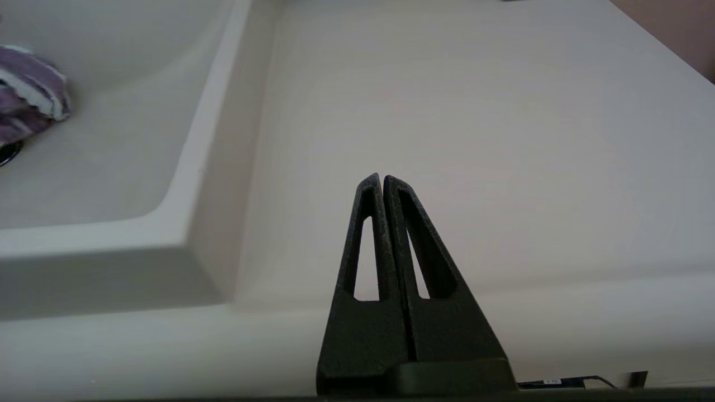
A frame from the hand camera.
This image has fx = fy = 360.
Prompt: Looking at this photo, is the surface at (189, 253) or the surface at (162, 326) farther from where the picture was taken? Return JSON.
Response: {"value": "surface at (162, 326)"}

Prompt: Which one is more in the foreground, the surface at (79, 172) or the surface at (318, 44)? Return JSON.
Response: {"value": "surface at (79, 172)"}

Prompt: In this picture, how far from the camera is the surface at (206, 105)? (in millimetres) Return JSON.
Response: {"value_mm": 206}

